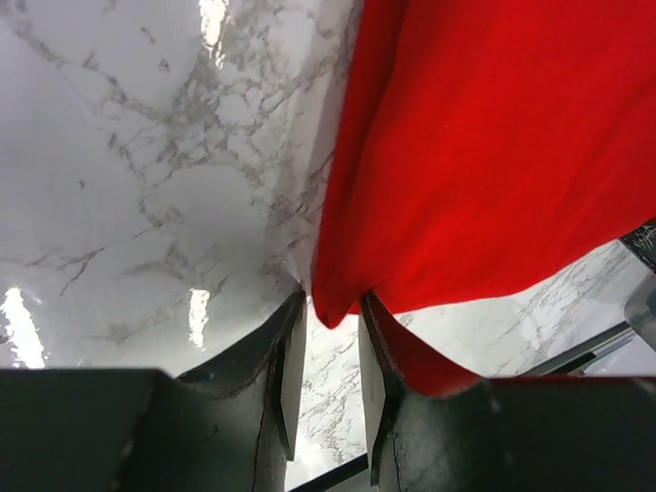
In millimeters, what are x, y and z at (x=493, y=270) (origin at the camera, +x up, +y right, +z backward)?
(-10, 74, -187)

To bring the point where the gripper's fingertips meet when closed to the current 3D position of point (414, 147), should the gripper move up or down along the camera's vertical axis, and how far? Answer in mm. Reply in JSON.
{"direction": "up", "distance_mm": 47}

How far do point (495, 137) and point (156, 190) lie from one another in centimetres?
10.8

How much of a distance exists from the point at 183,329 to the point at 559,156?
6.15 inches

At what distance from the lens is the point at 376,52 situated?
0.324ft

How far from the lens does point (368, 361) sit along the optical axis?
110 mm

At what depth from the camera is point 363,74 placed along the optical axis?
101 mm

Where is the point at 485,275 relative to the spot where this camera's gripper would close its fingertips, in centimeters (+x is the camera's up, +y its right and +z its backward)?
(0.6, 7.2, -3.7)

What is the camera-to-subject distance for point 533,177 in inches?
6.29

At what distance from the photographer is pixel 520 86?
0.412 ft

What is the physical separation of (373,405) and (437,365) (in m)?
0.03

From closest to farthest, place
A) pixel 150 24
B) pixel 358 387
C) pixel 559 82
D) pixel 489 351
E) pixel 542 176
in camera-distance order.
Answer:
pixel 150 24, pixel 559 82, pixel 542 176, pixel 358 387, pixel 489 351

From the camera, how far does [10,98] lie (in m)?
0.07

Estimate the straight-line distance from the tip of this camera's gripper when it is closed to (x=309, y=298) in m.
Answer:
0.009

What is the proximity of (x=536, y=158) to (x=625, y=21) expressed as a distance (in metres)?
0.05

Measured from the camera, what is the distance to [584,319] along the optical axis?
423 millimetres

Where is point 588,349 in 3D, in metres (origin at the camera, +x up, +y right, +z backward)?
(-0.140, 0.353, -0.550)

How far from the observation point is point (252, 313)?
14.3 cm

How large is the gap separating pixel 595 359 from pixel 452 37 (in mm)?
666

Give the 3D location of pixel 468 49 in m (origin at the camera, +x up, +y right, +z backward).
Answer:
(0.052, 0.035, -0.104)

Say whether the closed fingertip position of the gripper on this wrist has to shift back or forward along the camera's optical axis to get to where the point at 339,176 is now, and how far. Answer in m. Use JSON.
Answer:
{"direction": "back", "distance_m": 0.029}

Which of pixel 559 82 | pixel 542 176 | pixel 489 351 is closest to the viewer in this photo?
pixel 559 82

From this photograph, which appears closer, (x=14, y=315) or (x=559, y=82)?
(x=14, y=315)

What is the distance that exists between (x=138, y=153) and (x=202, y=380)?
2.06 inches

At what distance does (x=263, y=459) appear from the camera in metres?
0.07

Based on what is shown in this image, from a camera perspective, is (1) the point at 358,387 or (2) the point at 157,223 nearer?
(2) the point at 157,223

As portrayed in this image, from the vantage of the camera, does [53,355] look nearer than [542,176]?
Yes
